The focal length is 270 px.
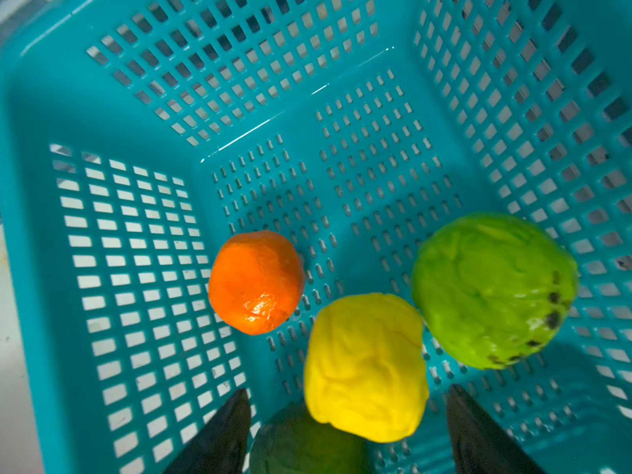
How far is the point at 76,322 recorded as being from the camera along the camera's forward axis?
134 millimetres

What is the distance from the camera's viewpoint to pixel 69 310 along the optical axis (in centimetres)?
13.3

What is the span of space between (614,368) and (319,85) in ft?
0.817

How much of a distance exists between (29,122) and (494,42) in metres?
0.242

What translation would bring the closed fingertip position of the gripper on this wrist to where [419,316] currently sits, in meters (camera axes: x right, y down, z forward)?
(0.044, -0.016, 0.038)

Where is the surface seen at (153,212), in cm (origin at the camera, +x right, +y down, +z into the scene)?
(-10.9, -1.5, 19.6)

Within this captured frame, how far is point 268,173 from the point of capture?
0.730ft

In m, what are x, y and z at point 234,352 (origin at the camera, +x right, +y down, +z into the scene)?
(-0.056, 0.076, 0.191)

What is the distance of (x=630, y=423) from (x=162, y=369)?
25.3cm

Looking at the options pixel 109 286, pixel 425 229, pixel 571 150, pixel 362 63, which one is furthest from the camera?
pixel 362 63

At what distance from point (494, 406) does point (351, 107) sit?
8.58 inches

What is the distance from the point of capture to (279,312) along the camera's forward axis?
169 millimetres

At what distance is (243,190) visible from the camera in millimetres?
227

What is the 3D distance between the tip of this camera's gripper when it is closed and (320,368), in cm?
2.9

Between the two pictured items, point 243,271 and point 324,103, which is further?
point 324,103

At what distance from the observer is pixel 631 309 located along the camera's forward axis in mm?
104

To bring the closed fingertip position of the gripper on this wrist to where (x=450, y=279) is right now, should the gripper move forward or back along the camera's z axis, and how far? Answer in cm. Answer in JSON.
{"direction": "forward", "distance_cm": 2.9}

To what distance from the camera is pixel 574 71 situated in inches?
3.90

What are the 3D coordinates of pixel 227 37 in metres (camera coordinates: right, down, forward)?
(-0.053, -0.114, 0.175)

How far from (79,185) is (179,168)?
0.069m

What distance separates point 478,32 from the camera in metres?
0.135

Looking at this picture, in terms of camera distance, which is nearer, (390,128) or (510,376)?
(510,376)

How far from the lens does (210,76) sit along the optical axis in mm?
193

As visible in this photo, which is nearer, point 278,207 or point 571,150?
point 571,150

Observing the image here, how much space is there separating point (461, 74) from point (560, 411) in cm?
19.9

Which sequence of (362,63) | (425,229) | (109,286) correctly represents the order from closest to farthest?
(109,286) < (425,229) < (362,63)

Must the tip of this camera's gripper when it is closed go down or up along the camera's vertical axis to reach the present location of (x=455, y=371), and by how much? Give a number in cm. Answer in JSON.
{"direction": "down", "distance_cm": 2.8}
